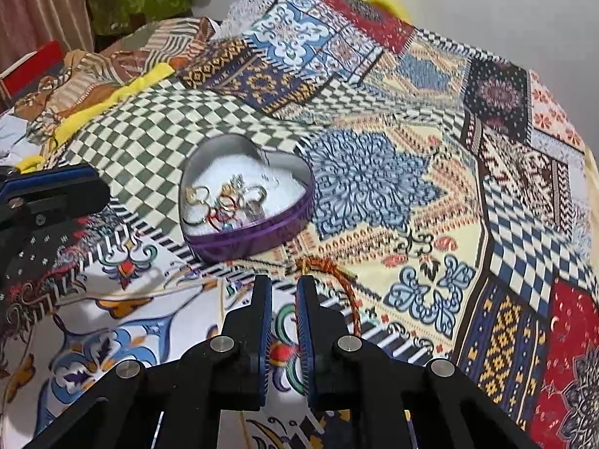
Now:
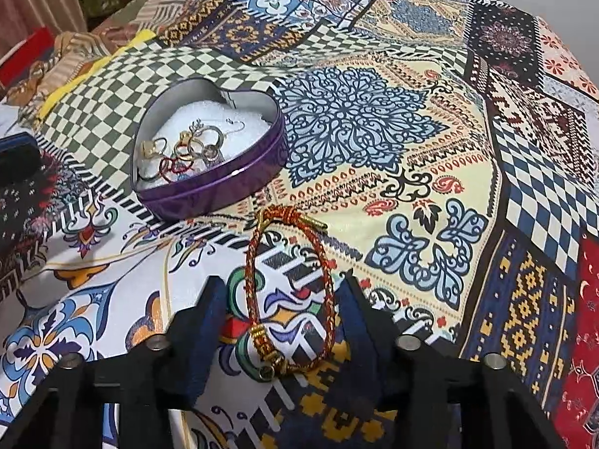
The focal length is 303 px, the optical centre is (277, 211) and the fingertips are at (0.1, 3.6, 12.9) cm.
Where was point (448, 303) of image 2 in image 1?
[444, 334]
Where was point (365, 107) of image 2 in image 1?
[378, 171]
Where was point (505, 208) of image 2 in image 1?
[489, 261]
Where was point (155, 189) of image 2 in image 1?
[204, 235]
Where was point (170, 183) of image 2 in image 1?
[218, 232]
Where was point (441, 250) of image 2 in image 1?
[439, 294]
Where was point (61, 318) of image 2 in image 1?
[117, 346]
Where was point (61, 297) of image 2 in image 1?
[109, 326]
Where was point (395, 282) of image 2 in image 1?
[405, 318]
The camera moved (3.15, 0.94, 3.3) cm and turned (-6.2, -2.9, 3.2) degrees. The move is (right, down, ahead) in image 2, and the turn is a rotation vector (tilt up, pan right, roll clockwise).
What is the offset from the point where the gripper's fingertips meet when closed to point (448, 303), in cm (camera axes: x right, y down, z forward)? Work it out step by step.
Match in image 1: (444, 334)
Lens distortion: too large to triangulate
Estimated depth ≈ 11.4 cm
Right of the camera ≈ 7.5 cm
Down from the camera ≈ 4.1 cm
Offset = (right, down, depth) − fingertips = (7.5, 4.1, 11.4) − (0.1, 3.6, 12.9) = (7.4, 0.5, -1.5) cm
Between the fingers? no
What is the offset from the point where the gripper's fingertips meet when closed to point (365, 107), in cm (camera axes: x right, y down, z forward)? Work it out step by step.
Match in image 1: (378, 171)
Lens distortion: small
Corrected for the turn = (378, 171) rotated by (6.2, 2.9, -3.2) degrees = (394, 130)
Parallax in x = 394 − 365 = 29 px
Pixels from centre = 394 − 277 = 117 px
Depth = (focal length × move right − pixels from centre × move ahead) / parallax = (303 × 3.15 − 117 × 3.3) / 29 = (954.45 − 386.1) / 29 = 568.35 / 29 = 19.6 cm
Right of the camera ≈ 6.1 cm
Down from the camera ≈ -7.3 cm
Offset = (right, down, depth) − fingertips = (6.1, -7.3, 19.6) − (0.1, 3.6, 12.9) = (6.0, -10.9, 6.7) cm
Between the fingers? no
